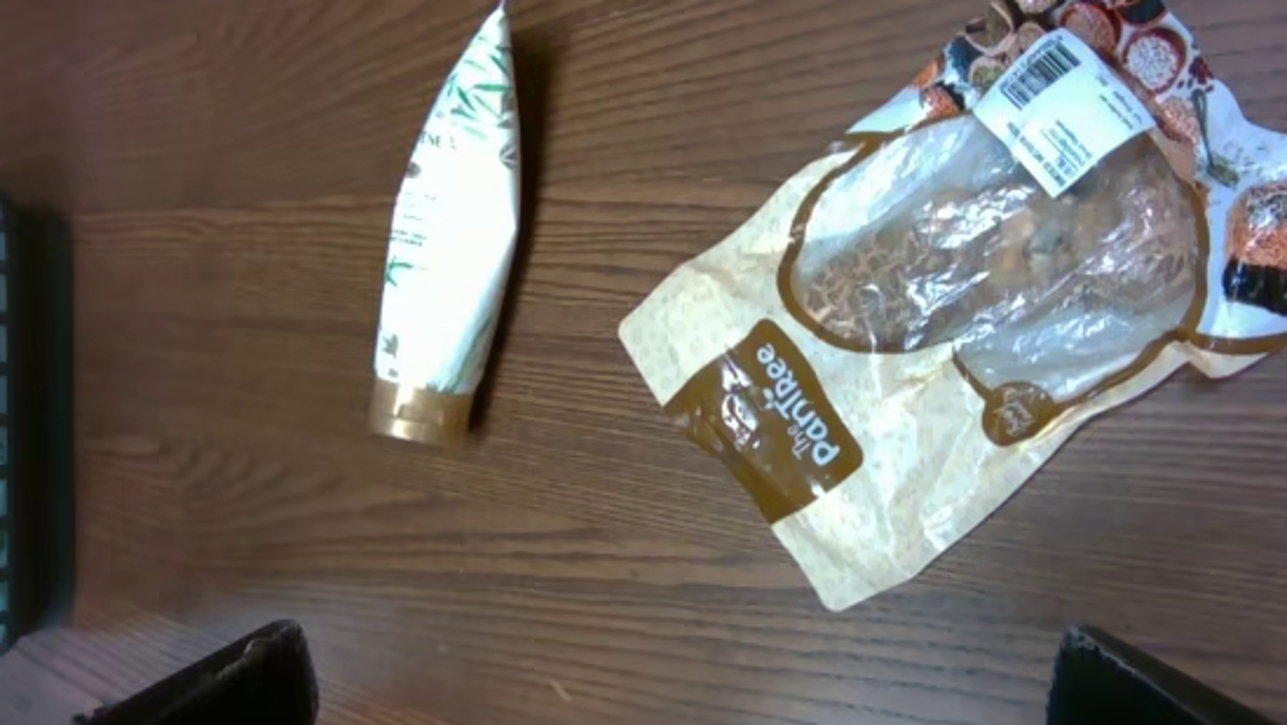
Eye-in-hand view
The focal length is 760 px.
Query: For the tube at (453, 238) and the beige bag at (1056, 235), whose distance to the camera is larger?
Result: The tube
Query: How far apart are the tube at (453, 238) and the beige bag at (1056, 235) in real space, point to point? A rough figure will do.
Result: About 0.26 m
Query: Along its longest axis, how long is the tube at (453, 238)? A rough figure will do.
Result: About 0.20 m
